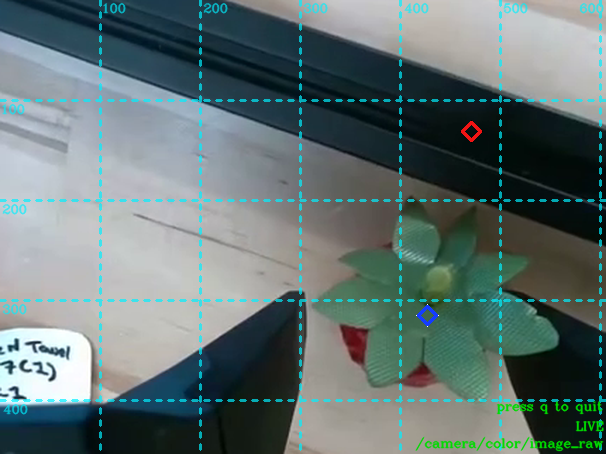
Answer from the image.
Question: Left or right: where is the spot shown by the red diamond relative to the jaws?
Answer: Right, that's it.

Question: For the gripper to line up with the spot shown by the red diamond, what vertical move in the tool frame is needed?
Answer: 1.6 in up relative to the gripper axis.

